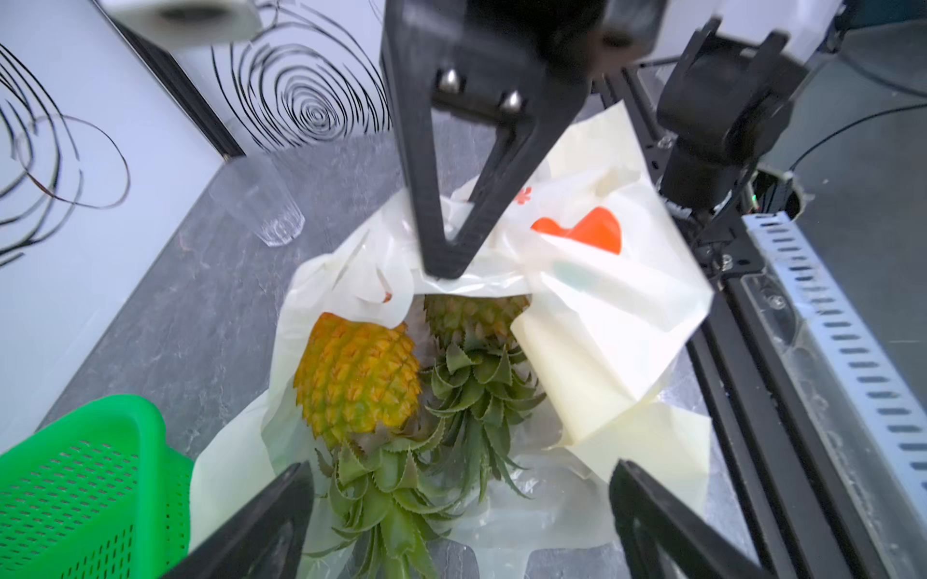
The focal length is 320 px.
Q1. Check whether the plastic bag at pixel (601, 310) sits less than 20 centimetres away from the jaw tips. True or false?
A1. true

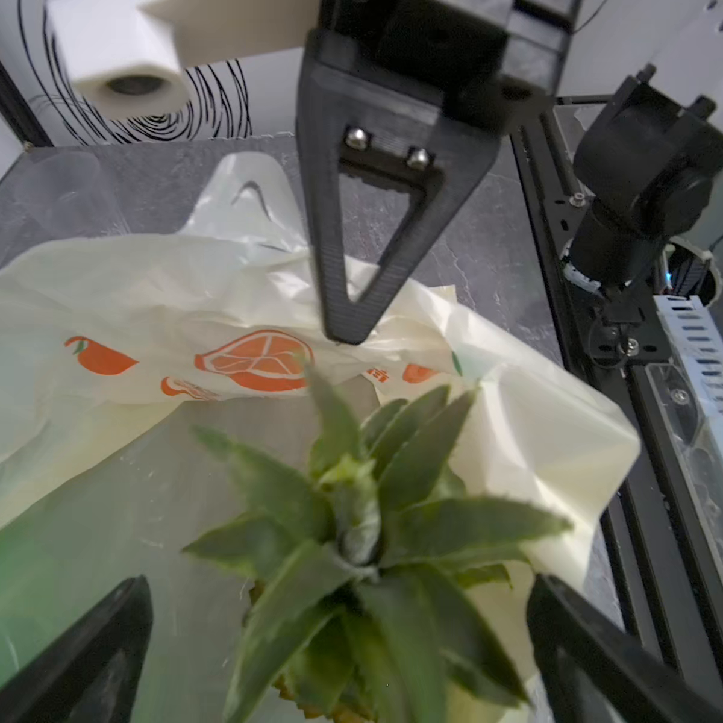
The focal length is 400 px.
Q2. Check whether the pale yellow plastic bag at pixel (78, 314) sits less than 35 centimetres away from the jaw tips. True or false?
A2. true

